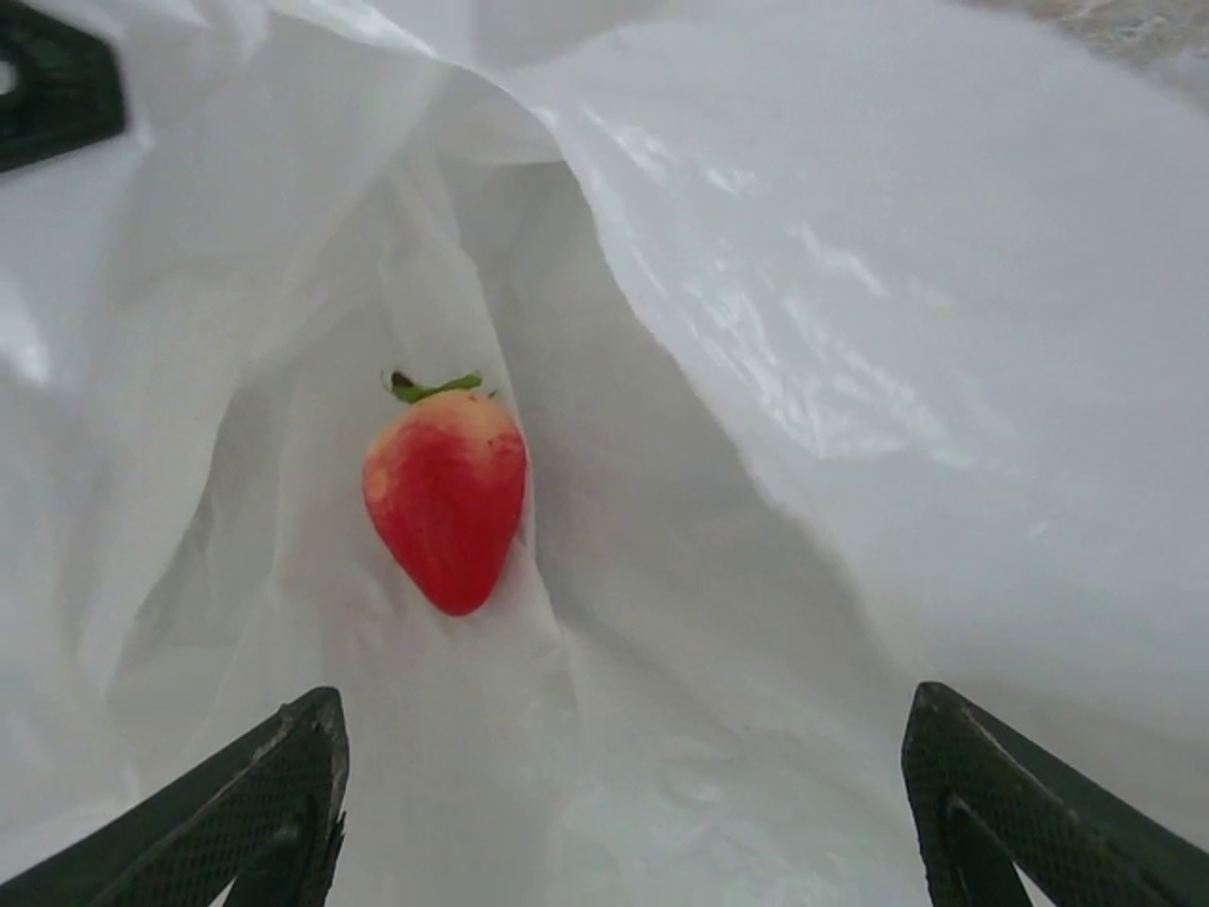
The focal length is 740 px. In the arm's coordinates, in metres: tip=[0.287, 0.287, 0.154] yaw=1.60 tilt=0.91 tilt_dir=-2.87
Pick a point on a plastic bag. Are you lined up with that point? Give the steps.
Plastic bag: pixel (851, 378)
Spot straight below the gripper: (767, 761)
Offset right in the image ≈ 0.040 m
Offset up in the image ≈ 0.123 m
Image right, in the arm's axes = (cos(yaw), sin(yaw)) = (cos(1.60), sin(1.60)) = (-0.029, 1.000)
Image up, in the arm's axes = (-sin(yaw), cos(yaw)) = (-1.000, -0.029)
Move = offset right · image right + offset up · image up = 0.040 · (-0.029, 1.000) + 0.123 · (-1.000, -0.029) = (-0.124, 0.036) m
Goal = tip + move = (0.287, 0.287) + (-0.124, 0.036) = (0.163, 0.323) m
Length of the move = √((-0.124)² + 0.036²) = 0.129 m
Lined up (within 0.02 m)? 0.129 ≥ 0.02, so no
